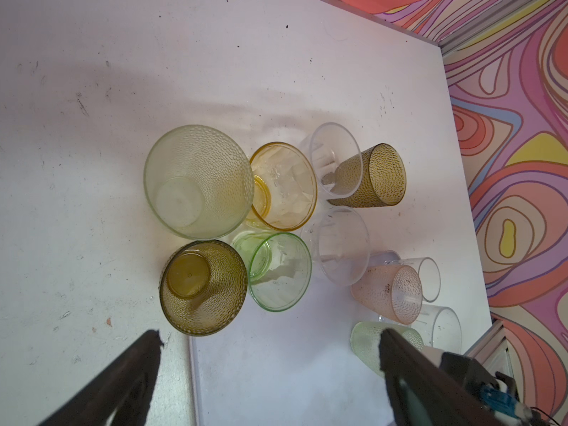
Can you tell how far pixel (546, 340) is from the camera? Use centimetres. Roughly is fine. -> 66 centimetres.
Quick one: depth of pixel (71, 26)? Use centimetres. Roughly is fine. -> 22 centimetres.
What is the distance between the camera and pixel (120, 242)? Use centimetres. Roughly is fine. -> 23 centimetres.
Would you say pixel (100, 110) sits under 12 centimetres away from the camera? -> No.
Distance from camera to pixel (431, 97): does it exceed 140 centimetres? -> No.
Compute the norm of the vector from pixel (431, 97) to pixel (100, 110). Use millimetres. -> 688 millimetres.
